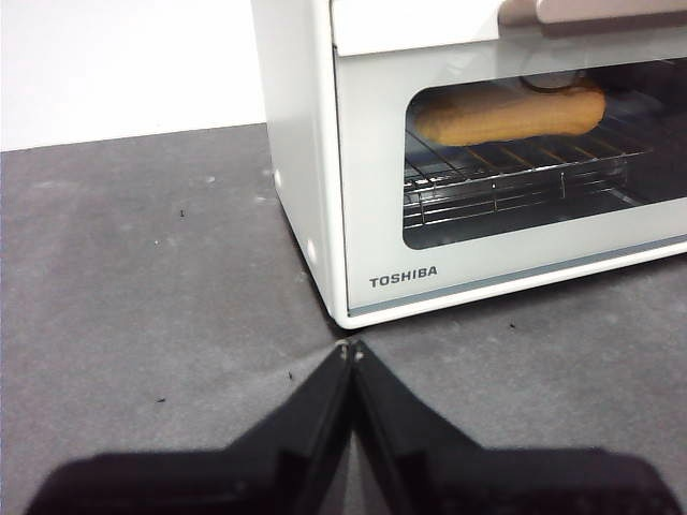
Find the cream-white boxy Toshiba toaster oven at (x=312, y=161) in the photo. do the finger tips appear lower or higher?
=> lower
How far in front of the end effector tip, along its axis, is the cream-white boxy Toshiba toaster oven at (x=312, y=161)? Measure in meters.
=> 0.136 m
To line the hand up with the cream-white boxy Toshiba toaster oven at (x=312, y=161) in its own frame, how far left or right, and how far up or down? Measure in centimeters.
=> left 2.0 cm, up 3.2 cm
